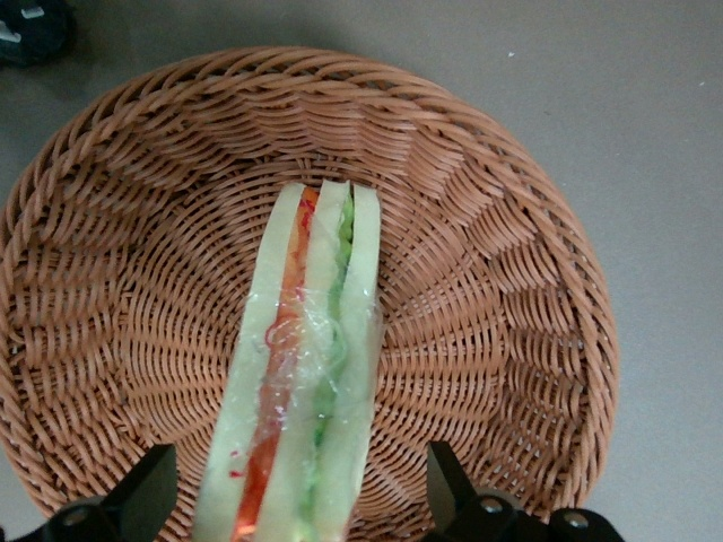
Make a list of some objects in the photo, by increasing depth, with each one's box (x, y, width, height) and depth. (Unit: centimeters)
1. wrapped sandwich: [193, 182, 188, 360], 13.6 cm
2. brown wicker basket: [0, 47, 618, 493], 23.1 cm

